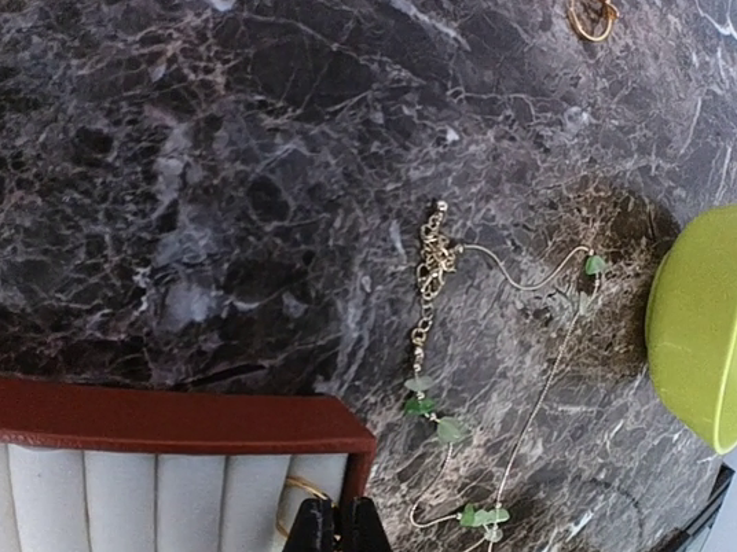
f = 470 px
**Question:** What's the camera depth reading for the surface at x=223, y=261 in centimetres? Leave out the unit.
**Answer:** 9.7

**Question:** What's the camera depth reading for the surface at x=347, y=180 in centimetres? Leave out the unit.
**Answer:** 10.7

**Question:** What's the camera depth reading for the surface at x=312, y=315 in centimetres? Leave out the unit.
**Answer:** 10.9

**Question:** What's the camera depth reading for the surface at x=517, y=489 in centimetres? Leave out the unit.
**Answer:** 16.4

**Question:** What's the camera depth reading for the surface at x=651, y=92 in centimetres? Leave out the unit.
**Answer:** 16.3

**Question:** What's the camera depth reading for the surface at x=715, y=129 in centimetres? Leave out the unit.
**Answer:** 20.1

